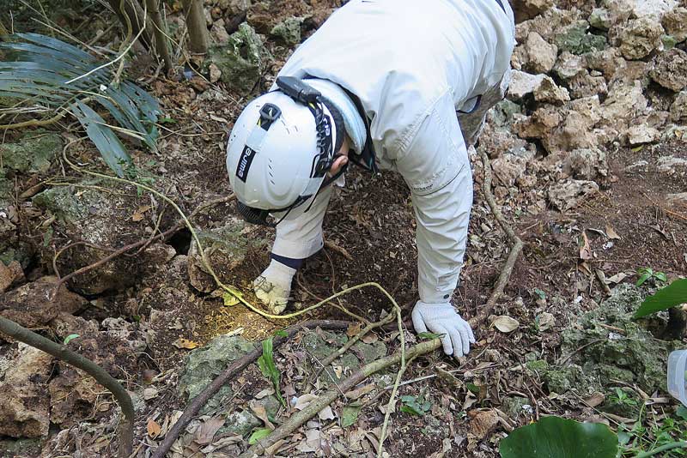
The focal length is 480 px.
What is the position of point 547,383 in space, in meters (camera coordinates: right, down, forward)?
(0.84, 0.64, 1.99)

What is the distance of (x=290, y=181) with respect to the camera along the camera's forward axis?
1.66m

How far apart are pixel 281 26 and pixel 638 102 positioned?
2621 millimetres

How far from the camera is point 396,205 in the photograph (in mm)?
2840

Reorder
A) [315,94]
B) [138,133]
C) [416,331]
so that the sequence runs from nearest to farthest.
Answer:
[315,94] < [416,331] < [138,133]

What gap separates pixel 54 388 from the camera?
75.5 inches

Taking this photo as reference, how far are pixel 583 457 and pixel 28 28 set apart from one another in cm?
357

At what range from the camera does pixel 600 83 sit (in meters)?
3.51

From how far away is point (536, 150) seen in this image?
3.29 m

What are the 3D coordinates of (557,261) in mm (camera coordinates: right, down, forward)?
(1136, 171, 2564)

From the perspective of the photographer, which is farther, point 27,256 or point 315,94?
point 27,256

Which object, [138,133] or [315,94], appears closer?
[315,94]

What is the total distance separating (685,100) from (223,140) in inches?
124

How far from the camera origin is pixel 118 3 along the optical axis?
2854 mm

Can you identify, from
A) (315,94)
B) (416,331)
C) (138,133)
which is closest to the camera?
(315,94)

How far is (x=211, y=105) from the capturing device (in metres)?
3.22

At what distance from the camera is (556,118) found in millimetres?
3264

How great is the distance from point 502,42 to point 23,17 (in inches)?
111

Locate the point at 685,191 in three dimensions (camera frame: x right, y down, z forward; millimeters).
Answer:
(2018, -220, 2852)

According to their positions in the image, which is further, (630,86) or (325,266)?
(630,86)

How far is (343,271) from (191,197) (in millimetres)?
964

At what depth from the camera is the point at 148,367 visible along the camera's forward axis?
6.82 feet

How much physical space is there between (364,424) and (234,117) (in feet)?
7.17
